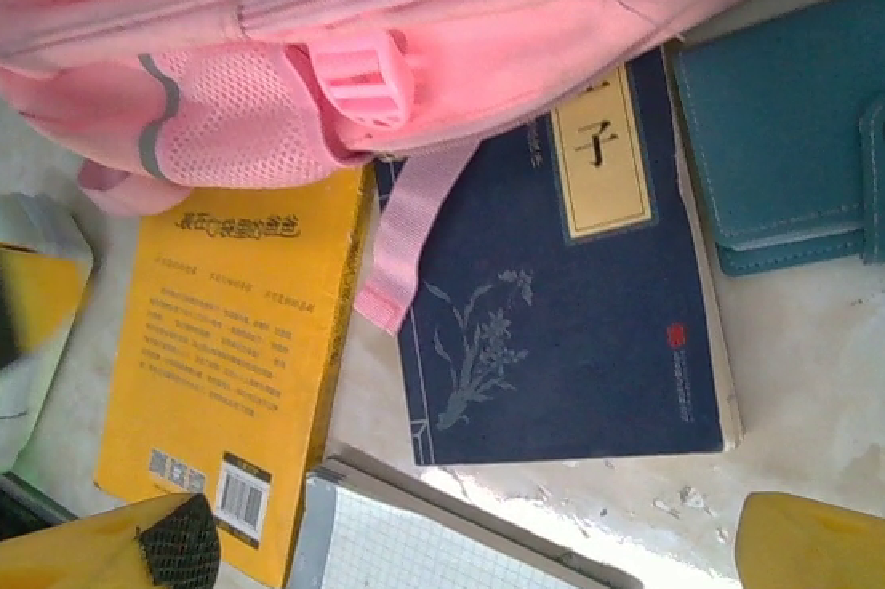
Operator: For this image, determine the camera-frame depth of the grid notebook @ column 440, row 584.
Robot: About 0.257m.
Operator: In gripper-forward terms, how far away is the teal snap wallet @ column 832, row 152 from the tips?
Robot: About 0.119m.
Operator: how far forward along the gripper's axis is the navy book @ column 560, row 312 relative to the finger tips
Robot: About 0.133m.
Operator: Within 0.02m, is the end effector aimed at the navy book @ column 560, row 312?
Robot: No.
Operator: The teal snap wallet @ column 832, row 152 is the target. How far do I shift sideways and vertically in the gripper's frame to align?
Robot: Right: 0.109m / up: 0.027m.
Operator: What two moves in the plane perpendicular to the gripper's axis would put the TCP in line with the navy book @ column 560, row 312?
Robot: Right: 0.032m / down: 0.035m.
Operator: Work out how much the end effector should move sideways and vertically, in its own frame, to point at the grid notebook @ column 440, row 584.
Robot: Left: 0.013m / down: 0.149m.
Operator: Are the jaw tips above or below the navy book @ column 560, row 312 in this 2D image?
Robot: Below.
